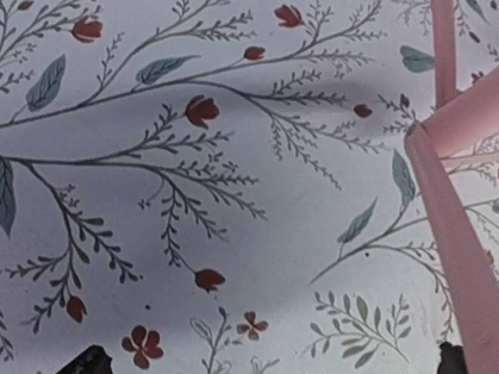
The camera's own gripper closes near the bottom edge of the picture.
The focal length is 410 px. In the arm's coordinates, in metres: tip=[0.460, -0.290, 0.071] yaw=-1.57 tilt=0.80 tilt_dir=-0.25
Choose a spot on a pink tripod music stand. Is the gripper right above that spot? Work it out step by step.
Pink tripod music stand: pixel (498, 94)
Where the gripper would land: (236, 344)
Error right in the image ≈ 0.070 m
Error up in the image ≈ 0.078 m
Image right, in the arm's axes = (cos(yaw), sin(yaw)) = (cos(-1.57), sin(-1.57)) = (0.001, -1.000)
Image up, in the arm's axes = (-sin(yaw), cos(yaw)) = (1.000, 0.001)
Move = error right × image right + error up × image up = 0.070 × (0.001, -1.000) + 0.078 × (1.000, 0.001) = (0.078, -0.070) m
Goal = tip + move = (0.460, -0.290) + (0.078, -0.070) = (0.538, -0.360) m
Length of the move = √(0.078² + (-0.070)²) = 0.105 m
Lined up (within 0.02 m)? 0.105 ≥ 0.02, so no
